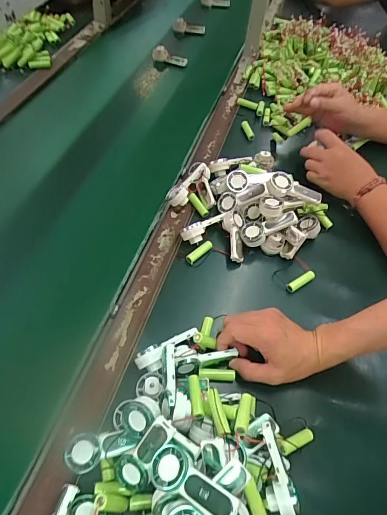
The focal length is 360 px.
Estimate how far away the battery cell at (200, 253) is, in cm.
59.6
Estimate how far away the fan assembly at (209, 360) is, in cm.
47.7
